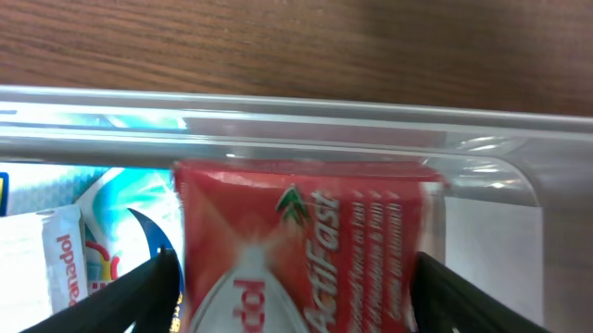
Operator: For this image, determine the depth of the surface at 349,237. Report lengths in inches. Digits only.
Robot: 3.2
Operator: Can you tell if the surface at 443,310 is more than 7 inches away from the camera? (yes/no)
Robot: No.
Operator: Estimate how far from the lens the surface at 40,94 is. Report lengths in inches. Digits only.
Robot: 6.4
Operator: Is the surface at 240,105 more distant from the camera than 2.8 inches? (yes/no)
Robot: Yes.
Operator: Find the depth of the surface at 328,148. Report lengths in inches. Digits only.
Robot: 6.6
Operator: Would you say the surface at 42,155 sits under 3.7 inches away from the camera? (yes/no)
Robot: No.
